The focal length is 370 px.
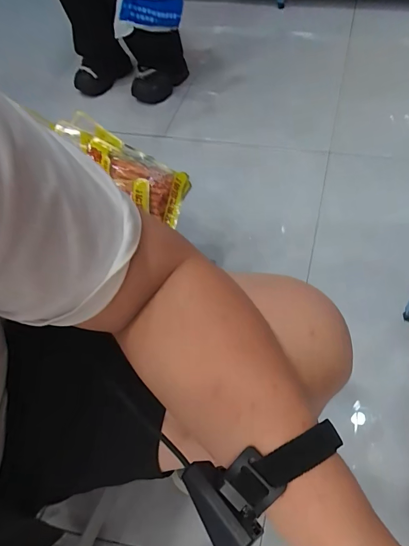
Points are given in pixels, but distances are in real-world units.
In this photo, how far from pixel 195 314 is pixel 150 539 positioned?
0.62 metres

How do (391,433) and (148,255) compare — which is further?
(391,433)

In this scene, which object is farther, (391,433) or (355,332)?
(355,332)

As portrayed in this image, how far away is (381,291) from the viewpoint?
85.7cm

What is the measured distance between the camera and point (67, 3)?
130.1 centimetres

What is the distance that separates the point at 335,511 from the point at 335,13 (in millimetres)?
2076

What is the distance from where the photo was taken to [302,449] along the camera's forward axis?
0.710 ft

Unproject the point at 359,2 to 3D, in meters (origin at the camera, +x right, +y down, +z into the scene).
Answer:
(0.732, -1.195, 1.691)

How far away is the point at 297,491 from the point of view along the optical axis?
0.676 feet

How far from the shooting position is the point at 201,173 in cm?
138.5

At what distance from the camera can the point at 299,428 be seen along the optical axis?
223mm

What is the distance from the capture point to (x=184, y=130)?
1.40 metres

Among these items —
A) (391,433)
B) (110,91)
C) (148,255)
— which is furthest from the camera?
(110,91)

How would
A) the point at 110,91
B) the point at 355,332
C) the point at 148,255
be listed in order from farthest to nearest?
the point at 110,91 → the point at 355,332 → the point at 148,255

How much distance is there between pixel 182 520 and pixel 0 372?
0.50 m

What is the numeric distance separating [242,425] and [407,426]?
0.61 m

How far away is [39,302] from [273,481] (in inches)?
7.26

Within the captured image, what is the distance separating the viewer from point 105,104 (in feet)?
5.14

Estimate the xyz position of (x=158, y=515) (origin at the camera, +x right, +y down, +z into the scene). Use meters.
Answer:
(-0.078, 0.468, 0.676)

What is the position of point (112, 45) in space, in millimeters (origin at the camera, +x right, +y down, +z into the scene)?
(-253, -693, 1321)

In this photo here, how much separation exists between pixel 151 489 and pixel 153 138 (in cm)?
113.0

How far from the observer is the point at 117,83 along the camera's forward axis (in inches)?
57.94
